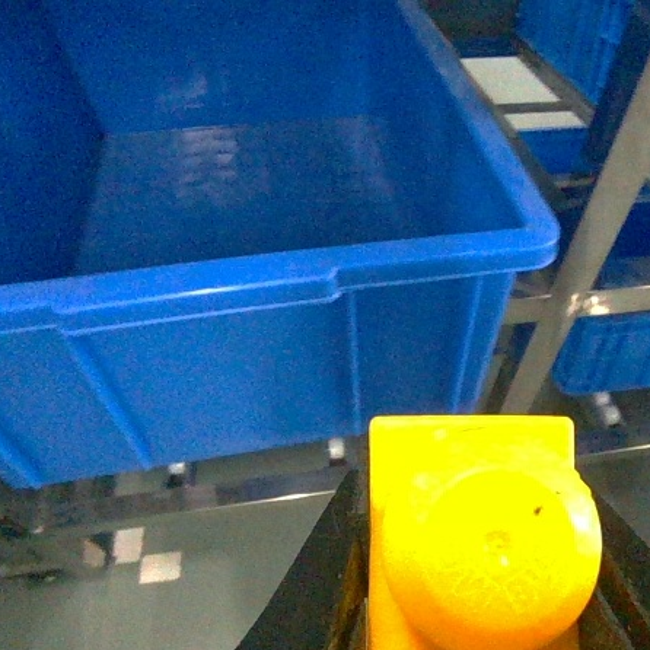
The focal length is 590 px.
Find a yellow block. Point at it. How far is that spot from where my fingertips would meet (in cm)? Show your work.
Where the fingertips would meet: at (457, 497), depth ≈ 10.0 cm
Yellow block: at (486, 531), depth ≈ 6.7 cm
Forward = object depth - fingertip depth = 6.7 - 10.0 = -3.3 cm
Right of the fingertips ≈ 0.0 cm
Down from the fingertips ≈ -0.4 cm
Distance = √(forward² + right² + down²) = √((-3.3)² + 0.0² + (-0.4)²) = 3.3 cm
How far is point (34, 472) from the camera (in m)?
0.363
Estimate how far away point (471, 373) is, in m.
0.364
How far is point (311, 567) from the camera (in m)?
0.074
